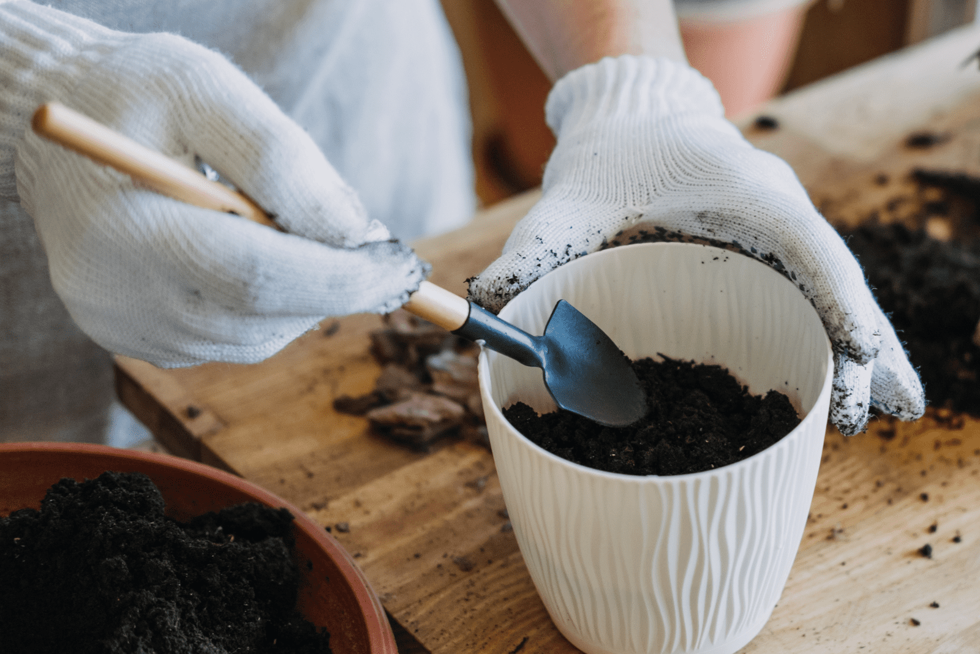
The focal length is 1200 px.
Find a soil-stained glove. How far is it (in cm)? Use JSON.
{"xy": [705, 197], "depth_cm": 46.3}
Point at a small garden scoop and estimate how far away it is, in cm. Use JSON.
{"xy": [557, 353], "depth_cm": 42.7}
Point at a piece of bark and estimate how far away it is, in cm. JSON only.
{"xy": [418, 418], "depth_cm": 51.6}
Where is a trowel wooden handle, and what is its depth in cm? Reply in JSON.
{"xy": [199, 190], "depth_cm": 35.7}
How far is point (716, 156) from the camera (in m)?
0.474
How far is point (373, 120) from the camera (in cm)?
69.8
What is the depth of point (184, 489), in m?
0.445
